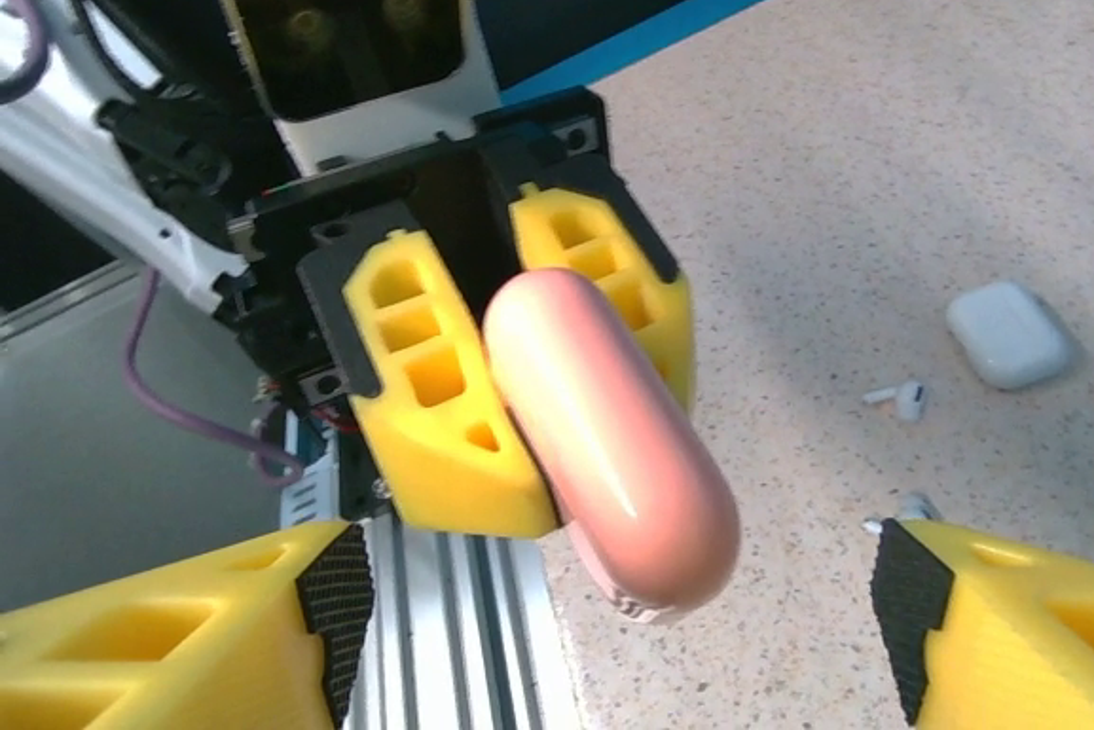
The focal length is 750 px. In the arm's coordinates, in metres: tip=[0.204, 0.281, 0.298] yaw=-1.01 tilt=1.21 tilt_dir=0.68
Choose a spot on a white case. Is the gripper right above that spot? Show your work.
White case: pixel (1009, 338)
Spot straight below the gripper: (654, 597)
Gap right in the image ≈ 0.126 m
Gap up in the image ≈ 0.193 m
Image right, in the arm's axes = (cos(yaw), sin(yaw)) = (cos(-1.01), sin(-1.01)) = (0.532, -0.847)
Image up, in the arm's axes = (-sin(yaw), cos(yaw)) = (0.847, 0.532)
Move = gap right * image right + gap up * image up = 0.126 * (0.532, -0.847) + 0.193 * (0.847, 0.532) = (0.231, -0.004) m
New position = tip + move = (0.204, 0.281) + (0.231, -0.004) = (0.435, 0.277) m
Distance to move = sqrt(0.231^2 + (-0.004)^2) = 0.231 m
Lined up (within 0.02 m)? 0.231 >= 0.02, so no
